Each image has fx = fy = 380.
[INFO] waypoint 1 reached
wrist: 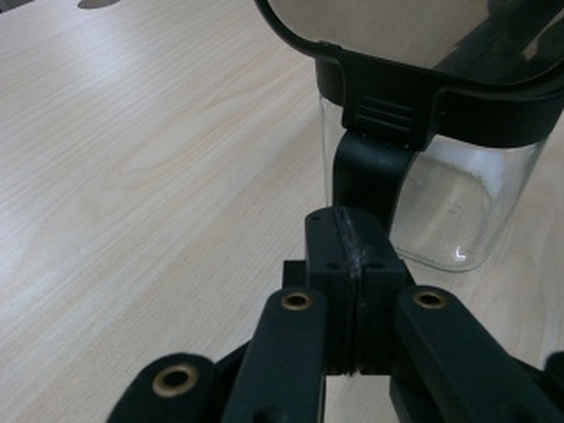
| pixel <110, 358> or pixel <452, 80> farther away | pixel <110, 358> |
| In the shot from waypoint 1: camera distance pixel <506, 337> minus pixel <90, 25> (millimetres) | -249 |
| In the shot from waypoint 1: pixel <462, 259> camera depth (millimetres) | 151 |
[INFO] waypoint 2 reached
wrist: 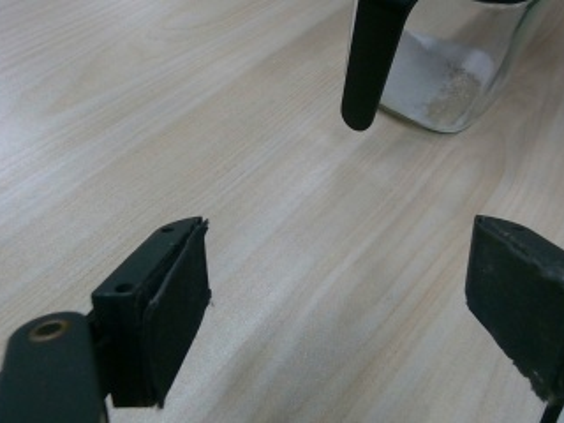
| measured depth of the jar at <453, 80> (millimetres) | 208 |
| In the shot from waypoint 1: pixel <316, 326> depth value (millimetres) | 63 |
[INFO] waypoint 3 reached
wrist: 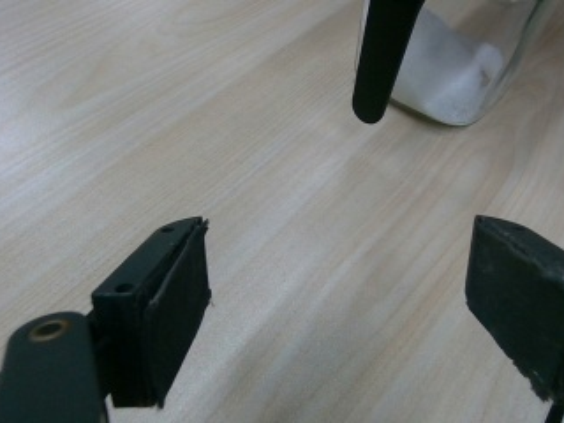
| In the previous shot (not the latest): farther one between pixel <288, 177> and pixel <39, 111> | pixel <39, 111> |
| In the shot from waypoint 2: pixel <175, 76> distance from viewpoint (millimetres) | 217 |
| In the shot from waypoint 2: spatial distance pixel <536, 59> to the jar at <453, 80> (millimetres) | 60 |
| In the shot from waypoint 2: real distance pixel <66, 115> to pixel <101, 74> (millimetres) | 34 |
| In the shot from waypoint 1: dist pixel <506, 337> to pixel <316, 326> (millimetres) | 104 |
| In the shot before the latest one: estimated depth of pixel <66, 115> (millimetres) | 201 |
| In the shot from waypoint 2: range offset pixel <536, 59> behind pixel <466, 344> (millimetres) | 91 |
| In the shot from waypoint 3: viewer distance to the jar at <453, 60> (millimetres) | 215 |
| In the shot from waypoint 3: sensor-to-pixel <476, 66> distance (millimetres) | 212 |
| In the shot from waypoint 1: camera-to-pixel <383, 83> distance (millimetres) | 91 |
